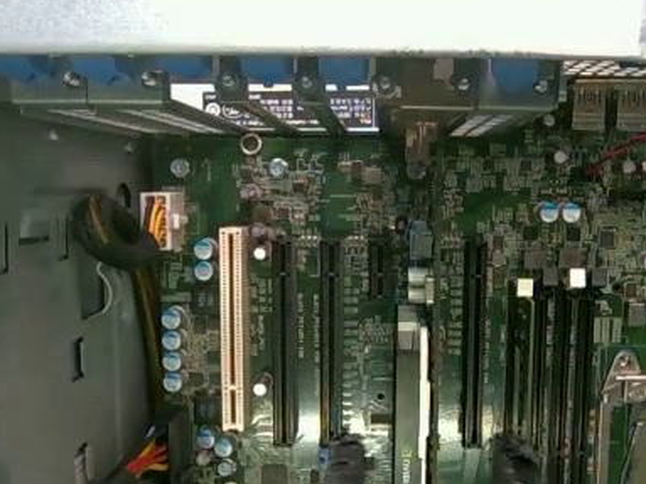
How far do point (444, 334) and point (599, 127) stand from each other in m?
0.108

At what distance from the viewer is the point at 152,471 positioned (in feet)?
0.896

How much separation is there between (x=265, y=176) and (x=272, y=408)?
0.101 metres

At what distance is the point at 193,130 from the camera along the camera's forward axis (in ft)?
0.864

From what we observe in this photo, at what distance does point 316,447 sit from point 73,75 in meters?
0.186

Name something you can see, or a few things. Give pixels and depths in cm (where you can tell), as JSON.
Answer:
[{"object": "motherboard", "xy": [518, 199], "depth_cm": 27.8}, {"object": "gpu", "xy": [407, 417]}]

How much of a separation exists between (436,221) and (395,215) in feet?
0.191

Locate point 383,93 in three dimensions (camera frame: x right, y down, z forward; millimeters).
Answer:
(16, -39, 174)

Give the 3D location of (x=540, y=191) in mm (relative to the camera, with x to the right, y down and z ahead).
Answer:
(93, -22, 277)

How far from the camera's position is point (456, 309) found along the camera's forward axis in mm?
283

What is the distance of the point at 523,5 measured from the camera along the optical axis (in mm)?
128

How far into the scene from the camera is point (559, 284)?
0.889 ft

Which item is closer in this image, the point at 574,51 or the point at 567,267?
the point at 574,51

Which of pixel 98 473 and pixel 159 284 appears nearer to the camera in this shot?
pixel 98 473

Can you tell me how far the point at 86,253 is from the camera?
0.247 m

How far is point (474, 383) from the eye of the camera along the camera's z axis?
0.928 feet

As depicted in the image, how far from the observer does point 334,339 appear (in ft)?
0.949

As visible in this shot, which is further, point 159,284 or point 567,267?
point 159,284
